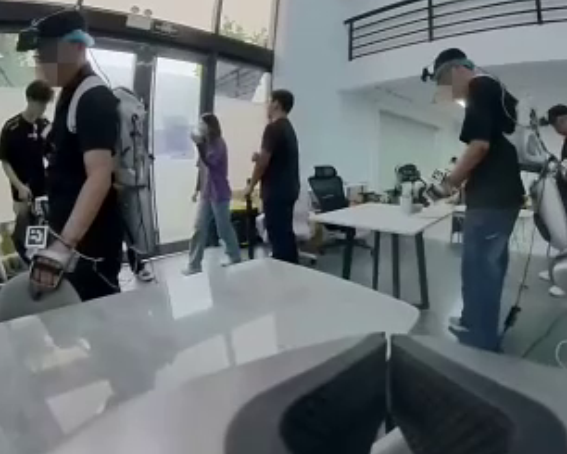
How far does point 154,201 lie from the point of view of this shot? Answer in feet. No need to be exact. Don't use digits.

Eleven feet.

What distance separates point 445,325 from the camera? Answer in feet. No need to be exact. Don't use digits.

Five feet.

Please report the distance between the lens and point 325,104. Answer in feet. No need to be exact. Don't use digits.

Fourteen feet.

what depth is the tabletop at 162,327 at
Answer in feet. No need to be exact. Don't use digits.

Two feet.

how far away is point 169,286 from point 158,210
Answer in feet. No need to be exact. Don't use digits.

Ten feet.

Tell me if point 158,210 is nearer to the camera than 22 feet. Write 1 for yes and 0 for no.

1

